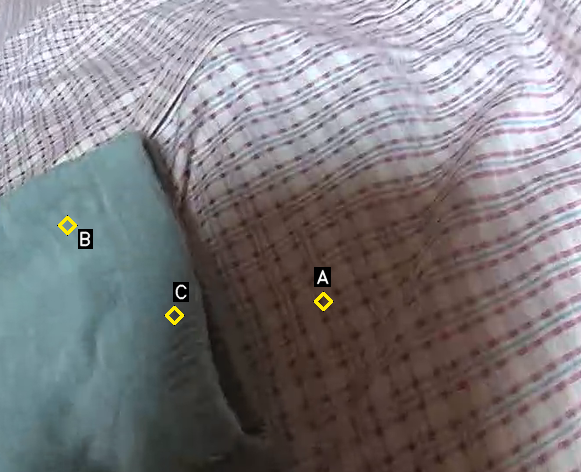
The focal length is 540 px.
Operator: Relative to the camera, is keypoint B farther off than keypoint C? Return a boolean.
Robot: True
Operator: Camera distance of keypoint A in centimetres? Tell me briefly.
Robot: 13.9 centimetres.
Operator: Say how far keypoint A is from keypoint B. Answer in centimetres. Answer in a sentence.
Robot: The distance is about 9.6 centimetres.
